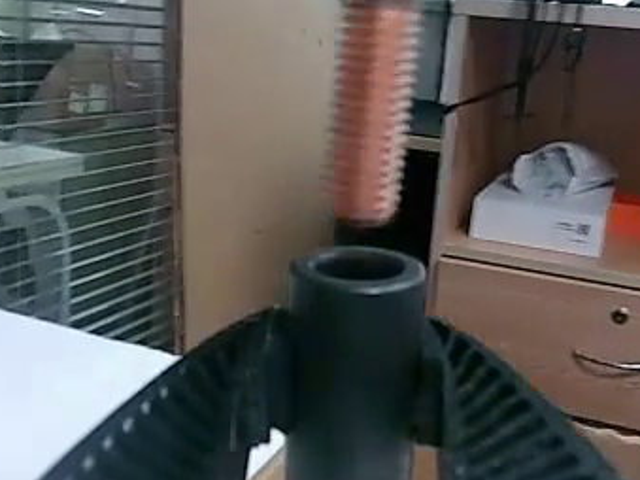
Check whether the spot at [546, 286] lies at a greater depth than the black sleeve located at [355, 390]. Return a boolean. true
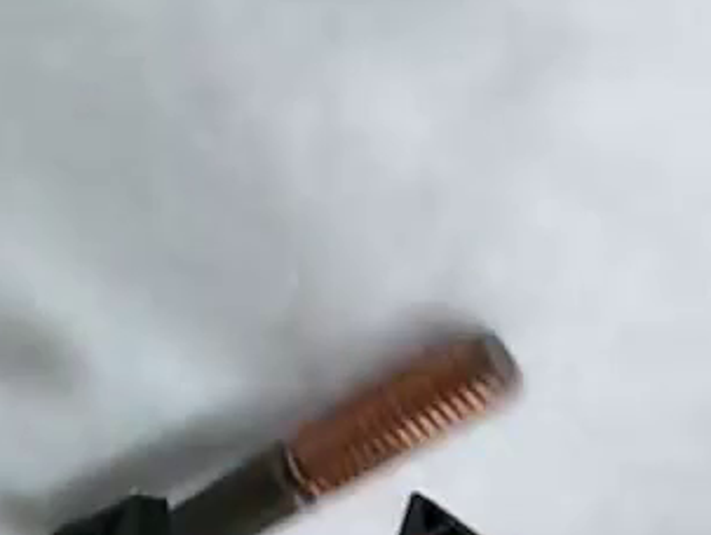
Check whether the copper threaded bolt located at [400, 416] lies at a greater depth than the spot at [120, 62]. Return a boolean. true
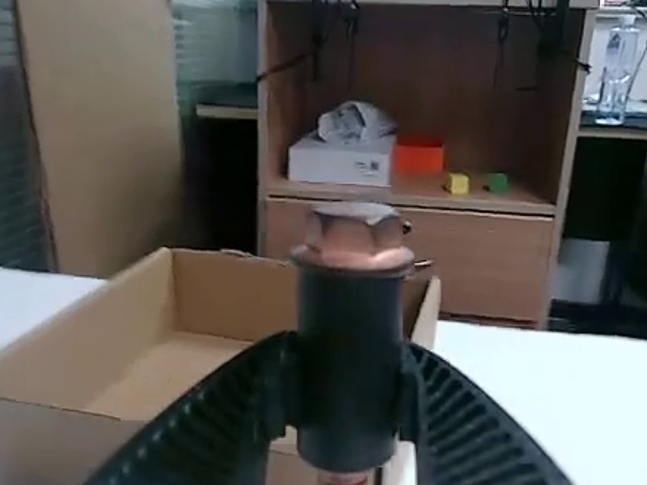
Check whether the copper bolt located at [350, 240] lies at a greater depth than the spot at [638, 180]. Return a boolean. false
